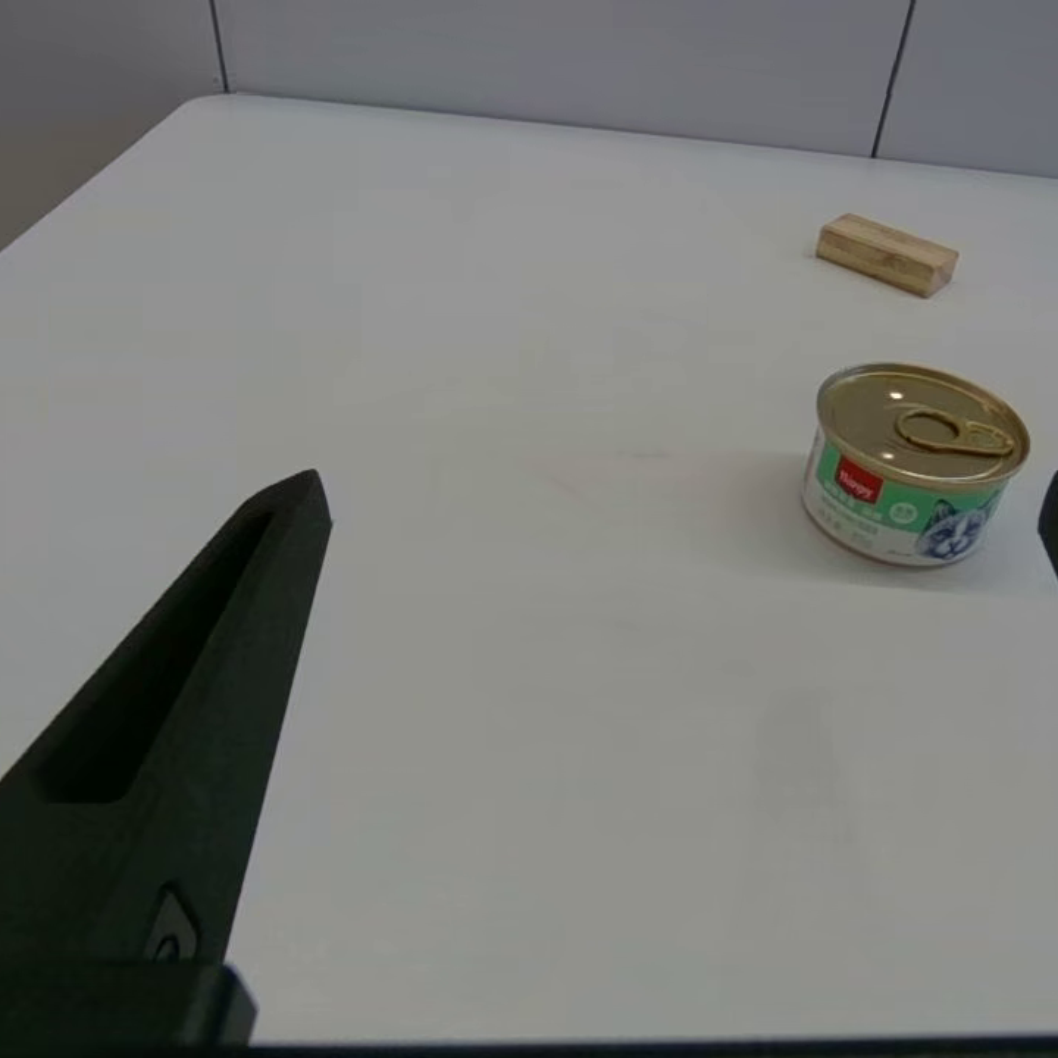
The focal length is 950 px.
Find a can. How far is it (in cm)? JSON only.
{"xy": [914, 463], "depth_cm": 28.8}
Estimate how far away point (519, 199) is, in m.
0.525
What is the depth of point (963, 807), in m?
0.237
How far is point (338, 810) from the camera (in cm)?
21.8
